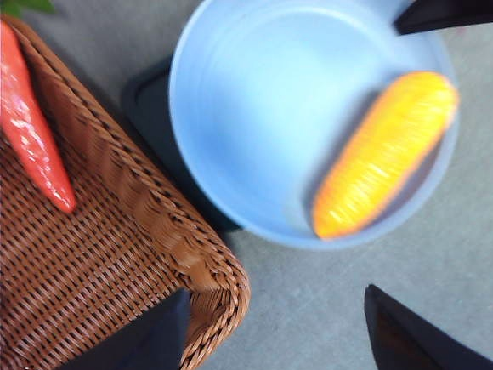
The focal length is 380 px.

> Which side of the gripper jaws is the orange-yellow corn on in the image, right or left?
Right
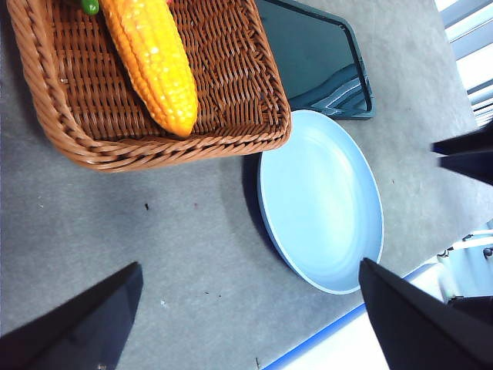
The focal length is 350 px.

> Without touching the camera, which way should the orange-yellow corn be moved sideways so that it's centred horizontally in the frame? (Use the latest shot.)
Right
